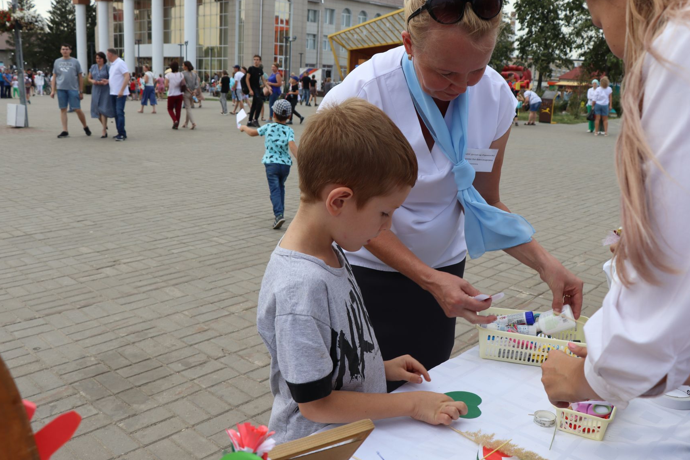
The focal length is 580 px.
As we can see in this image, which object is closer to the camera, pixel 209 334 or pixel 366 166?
pixel 366 166

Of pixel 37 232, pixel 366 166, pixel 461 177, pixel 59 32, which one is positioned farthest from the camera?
pixel 59 32

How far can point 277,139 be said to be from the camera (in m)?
6.19

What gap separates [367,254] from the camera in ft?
6.67

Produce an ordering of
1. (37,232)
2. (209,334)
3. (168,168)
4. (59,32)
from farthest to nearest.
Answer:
1. (59,32)
2. (168,168)
3. (37,232)
4. (209,334)

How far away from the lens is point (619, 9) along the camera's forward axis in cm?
91

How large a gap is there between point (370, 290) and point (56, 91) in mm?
12077

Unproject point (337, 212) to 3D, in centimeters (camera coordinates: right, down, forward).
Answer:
(-2, -4, 136)

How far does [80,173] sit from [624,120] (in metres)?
8.92

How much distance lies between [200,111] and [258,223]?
17803 mm

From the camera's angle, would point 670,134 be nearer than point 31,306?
Yes

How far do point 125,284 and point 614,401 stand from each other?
163 inches

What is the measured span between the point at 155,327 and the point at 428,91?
2.65 m

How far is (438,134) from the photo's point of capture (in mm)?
1894

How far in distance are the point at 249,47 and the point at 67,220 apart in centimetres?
4639

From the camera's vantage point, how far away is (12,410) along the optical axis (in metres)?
0.53

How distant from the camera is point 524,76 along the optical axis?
24.1 meters

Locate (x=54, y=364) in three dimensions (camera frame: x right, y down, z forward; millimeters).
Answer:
(-1630, 755, 3257)

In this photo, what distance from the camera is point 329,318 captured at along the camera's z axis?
1.36 metres

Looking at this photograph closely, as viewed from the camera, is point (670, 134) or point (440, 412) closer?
point (670, 134)

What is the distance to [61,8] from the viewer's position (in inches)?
2885

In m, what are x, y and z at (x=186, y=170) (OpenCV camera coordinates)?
(-2.56, -0.96, 9.33)

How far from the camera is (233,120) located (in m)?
18.8
